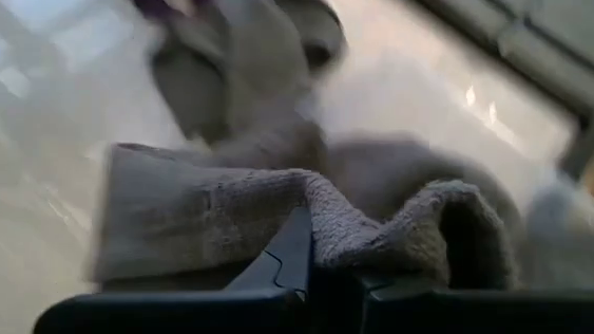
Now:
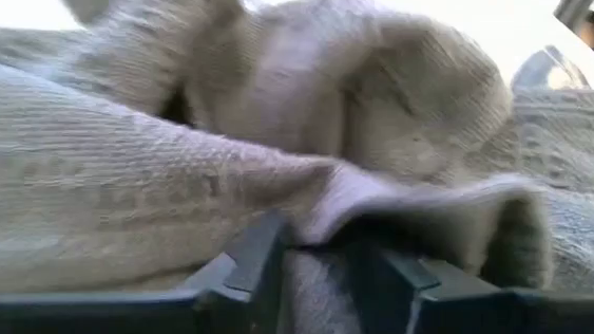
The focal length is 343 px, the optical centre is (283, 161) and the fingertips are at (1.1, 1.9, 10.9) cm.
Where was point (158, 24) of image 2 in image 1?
[270, 147]
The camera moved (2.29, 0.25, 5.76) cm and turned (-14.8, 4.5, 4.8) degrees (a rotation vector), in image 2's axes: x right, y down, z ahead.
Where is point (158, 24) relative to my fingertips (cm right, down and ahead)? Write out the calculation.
Match in image 1: (270, 147)
Lens distortion: small
Without the rotation = (270, 147) rotated by (14.8, -4.5, -4.8) degrees = (237, 57)
Disparity in x = 237 − 158 = 79 px
Pixels from centre = 237 − 283 = -46 px
Depth = (focal length × move right − pixels from centre × move ahead) ÷ disparity = (343 × 2.29 − (-46) × 5.76) ÷ 79 = (785.47 − (-264.96)) ÷ 79 = 1050.43 ÷ 79 = 13.3 cm
Right of the camera = (x − centre x) × depth ÷ focal length = (158 − 283) × 13.3 ÷ 343 = -4.8 cm
Down from the camera = (y − centre y) × depth ÷ focal length = (24 − 161) × 13.3 ÷ 343 = -5.3 cm
Offset = (right, down, depth) − fingertips = (-4.8, -5.3, 13.3) − (1.1, 1.9, 10.9) = (-5.9, -7.2, 2.4) cm
Between the fingers? no
